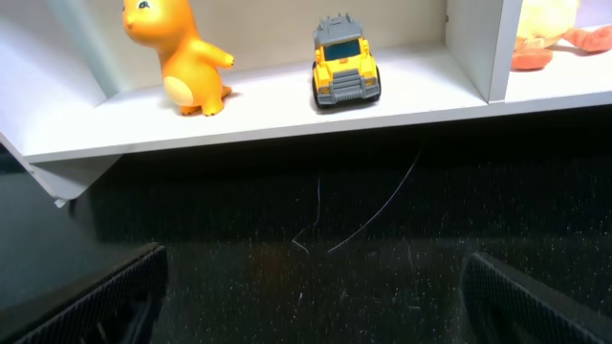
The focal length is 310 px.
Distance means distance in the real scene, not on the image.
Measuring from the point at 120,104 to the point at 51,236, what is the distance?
0.692 feet

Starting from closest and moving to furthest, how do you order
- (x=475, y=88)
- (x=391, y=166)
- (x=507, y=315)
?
1. (x=507, y=315)
2. (x=475, y=88)
3. (x=391, y=166)

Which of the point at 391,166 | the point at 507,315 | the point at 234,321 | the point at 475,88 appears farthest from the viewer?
the point at 391,166

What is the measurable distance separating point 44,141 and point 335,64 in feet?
1.298

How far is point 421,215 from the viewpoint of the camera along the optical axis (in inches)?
11.54

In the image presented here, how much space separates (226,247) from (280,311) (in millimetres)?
97

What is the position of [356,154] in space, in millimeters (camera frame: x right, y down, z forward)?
(73, -23, 397)

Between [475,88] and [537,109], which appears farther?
[475,88]

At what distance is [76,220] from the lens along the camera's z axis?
416 millimetres

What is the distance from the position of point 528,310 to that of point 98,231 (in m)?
0.437

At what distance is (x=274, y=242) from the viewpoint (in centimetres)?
30.6

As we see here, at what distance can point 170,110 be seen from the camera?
0.406 m

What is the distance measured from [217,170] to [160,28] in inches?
7.73

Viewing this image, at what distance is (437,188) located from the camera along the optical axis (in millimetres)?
317

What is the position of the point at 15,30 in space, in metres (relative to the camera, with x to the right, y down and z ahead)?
(-0.362, -0.182, 0.393)

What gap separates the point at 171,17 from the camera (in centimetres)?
29.4

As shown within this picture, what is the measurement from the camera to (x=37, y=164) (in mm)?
410

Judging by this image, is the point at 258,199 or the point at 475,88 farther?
the point at 258,199

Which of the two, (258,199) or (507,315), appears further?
(258,199)

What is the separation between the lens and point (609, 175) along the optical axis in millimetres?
284

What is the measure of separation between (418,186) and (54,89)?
50.4 centimetres

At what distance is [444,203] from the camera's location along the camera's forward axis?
300mm

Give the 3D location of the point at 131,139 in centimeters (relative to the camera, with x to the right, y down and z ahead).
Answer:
(-19.4, -3.8, 35.6)
